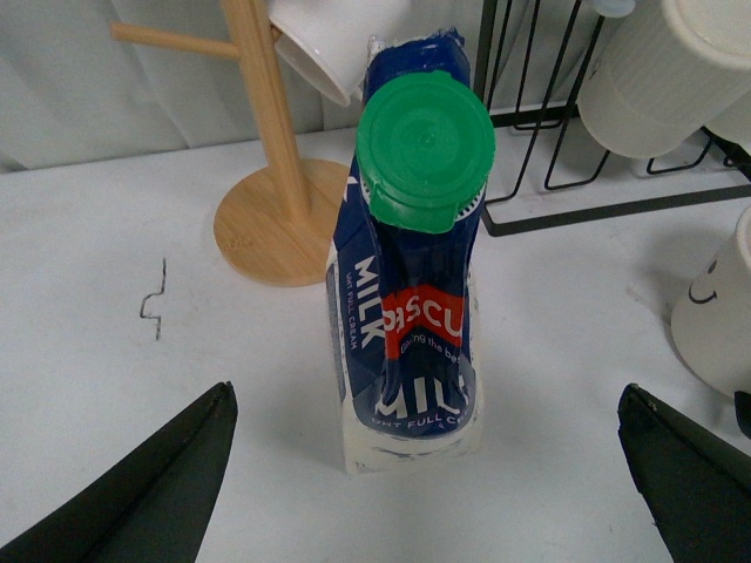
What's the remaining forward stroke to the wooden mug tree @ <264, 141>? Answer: 21.3 cm
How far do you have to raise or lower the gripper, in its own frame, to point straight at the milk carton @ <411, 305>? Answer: Up 0.8 cm
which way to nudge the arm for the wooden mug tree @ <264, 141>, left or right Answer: Left
